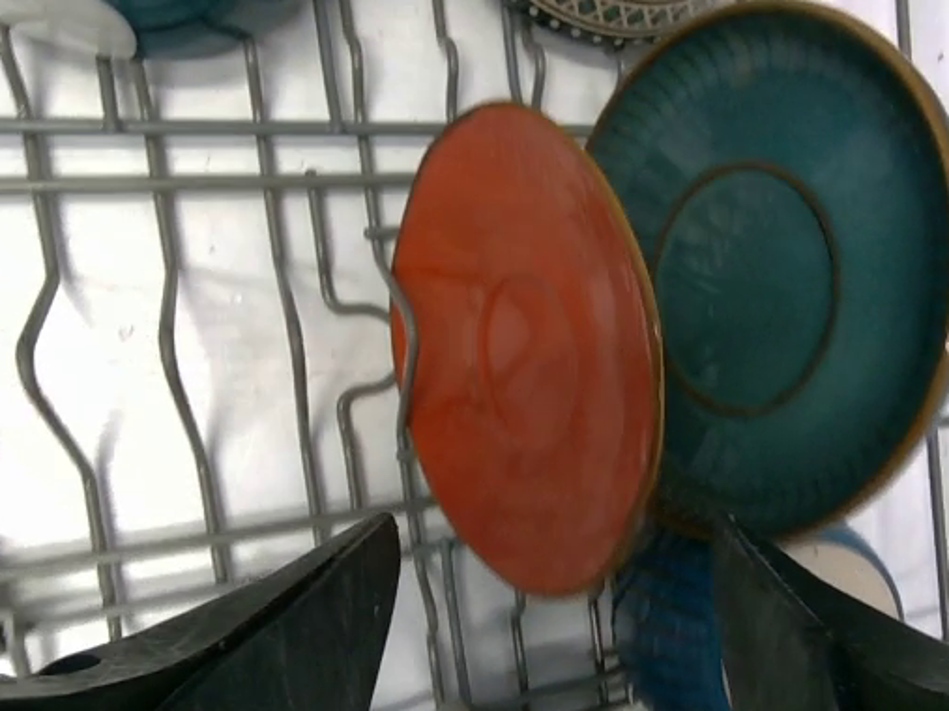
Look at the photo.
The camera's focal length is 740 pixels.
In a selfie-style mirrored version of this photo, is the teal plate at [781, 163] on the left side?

Yes

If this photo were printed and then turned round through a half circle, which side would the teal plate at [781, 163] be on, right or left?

Left

